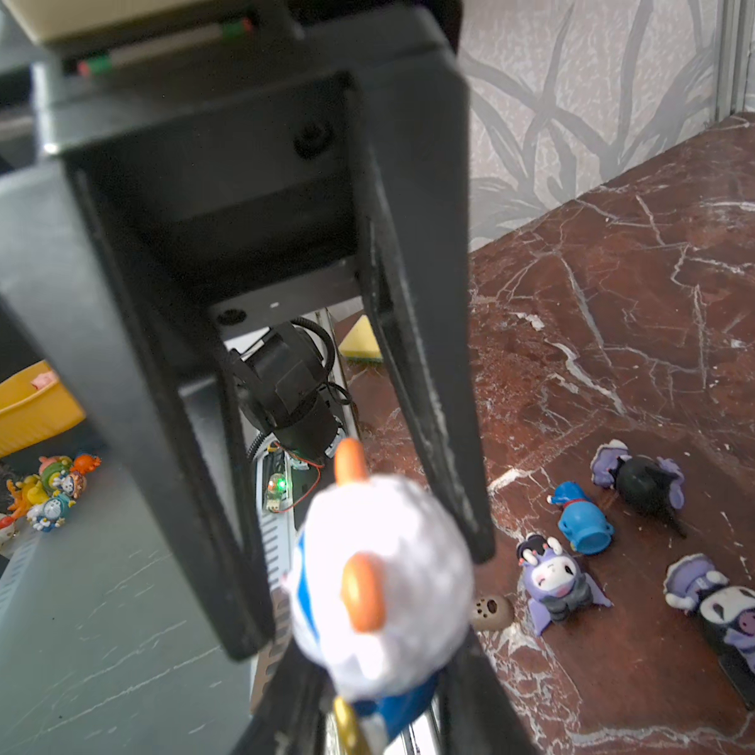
> Suppose the small blue toy at (584, 525) and the white-headed toy at (379, 583) were aligned directly in front of the lens, one behind the other. Which would hide the other, the white-headed toy at (379, 583) or the small blue toy at (584, 525)?
The white-headed toy
> Hit the small blue toy at (584, 525) sideways toward the farthest side edge of the frame. Which way is that, right or left?
Left
> Assuming the small blue toy at (584, 525) and the white-headed toy at (379, 583) were identical in real size, which would cover fewer pixels, the white-headed toy at (379, 583) or the small blue toy at (584, 525)?
The small blue toy
> A person stands across from the camera looking straight at it. To that person, is the white-headed toy at (379, 583) on the left or right side of the small blue toy at (584, 525)?
Right
